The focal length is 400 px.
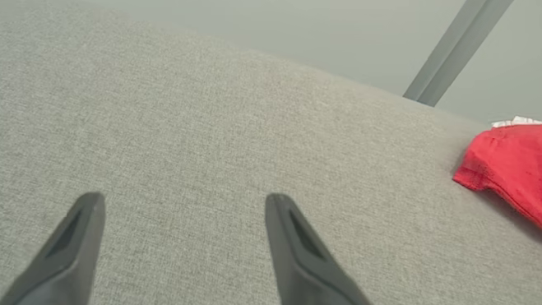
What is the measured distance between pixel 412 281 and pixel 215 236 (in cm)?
11.7

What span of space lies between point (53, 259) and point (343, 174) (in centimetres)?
25.1

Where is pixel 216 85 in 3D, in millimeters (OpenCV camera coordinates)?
(-46, -59, 349)

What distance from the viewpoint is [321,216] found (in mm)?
262

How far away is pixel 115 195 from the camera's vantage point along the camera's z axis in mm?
212

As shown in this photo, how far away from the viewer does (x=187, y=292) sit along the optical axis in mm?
187

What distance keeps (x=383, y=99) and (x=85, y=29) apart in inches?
12.35

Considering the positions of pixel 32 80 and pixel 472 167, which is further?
pixel 472 167

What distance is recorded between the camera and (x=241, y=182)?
0.848ft

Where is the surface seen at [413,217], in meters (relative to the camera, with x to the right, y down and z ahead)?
(0.094, 0.044, 0.295)

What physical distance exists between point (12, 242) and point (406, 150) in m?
0.312

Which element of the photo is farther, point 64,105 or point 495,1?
point 495,1

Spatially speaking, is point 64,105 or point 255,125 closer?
point 64,105

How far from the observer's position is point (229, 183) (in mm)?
253

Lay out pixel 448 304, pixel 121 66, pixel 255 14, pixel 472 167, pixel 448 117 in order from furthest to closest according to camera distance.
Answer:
pixel 255 14 → pixel 448 117 → pixel 472 167 → pixel 121 66 → pixel 448 304

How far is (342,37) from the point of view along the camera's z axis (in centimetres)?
77.7

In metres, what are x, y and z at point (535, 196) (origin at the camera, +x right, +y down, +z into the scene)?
(0.190, 0.034, 0.338)

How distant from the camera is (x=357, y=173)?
1.024ft

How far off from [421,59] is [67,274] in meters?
0.817

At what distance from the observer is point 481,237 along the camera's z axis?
0.305m

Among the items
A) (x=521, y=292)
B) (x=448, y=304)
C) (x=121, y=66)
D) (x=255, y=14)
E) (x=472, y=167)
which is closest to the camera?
(x=448, y=304)

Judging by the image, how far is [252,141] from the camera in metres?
0.298

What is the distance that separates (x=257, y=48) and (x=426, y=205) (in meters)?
0.540
